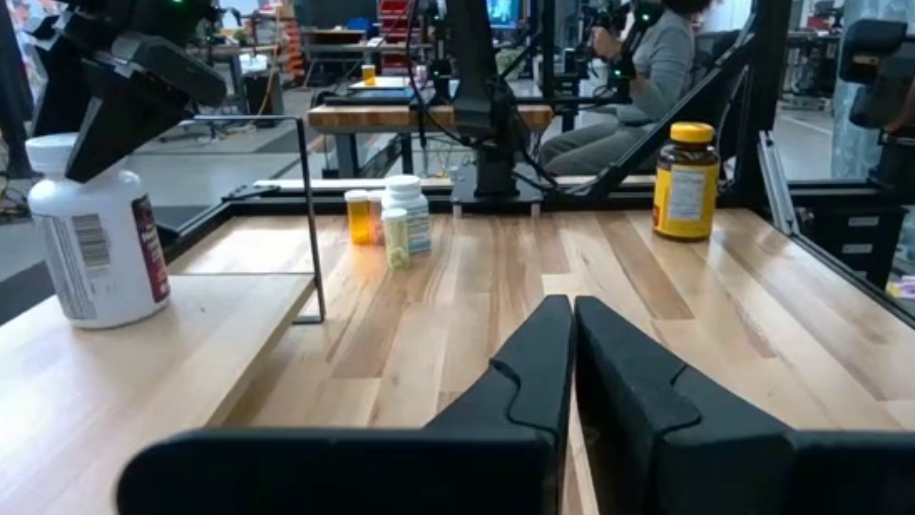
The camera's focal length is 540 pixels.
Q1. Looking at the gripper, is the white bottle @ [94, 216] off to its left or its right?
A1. For the white bottle @ [94, 216], it's left.

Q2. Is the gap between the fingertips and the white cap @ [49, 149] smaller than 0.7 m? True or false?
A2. True.

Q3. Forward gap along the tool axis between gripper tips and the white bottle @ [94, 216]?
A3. 23.6 cm more.

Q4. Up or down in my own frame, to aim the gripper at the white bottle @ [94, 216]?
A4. Move the gripper down.

